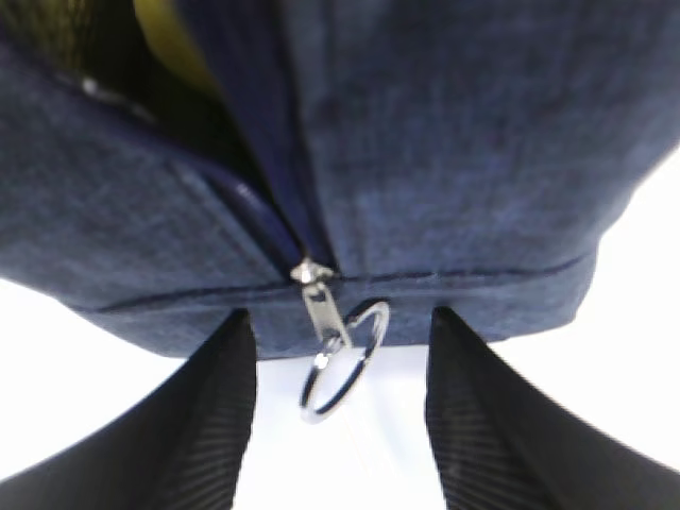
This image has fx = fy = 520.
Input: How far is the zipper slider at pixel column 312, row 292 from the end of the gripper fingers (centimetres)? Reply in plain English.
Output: Distance from the claw tips to the zipper slider at pixel column 312, row 292 is estimated at 3.2 centimetres.
